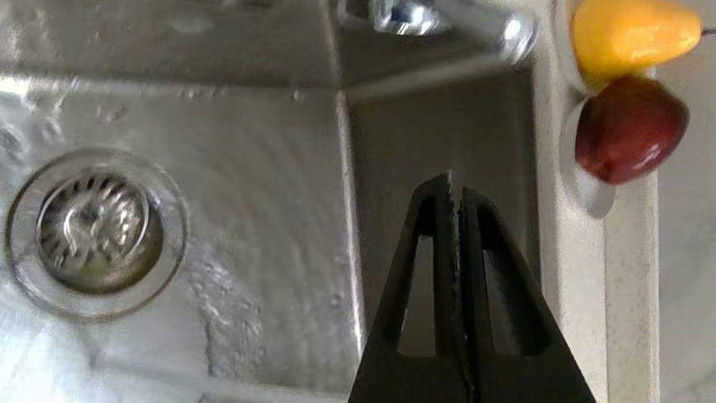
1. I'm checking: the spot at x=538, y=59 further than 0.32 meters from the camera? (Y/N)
Y
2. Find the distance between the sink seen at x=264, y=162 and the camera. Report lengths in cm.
50.6 centimeters
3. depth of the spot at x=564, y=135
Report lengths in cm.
43.5 centimeters
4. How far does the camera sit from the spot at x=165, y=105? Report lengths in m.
0.451 meters
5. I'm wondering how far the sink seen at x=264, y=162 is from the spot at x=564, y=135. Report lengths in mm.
267 millimeters
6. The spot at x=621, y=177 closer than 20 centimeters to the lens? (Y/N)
N
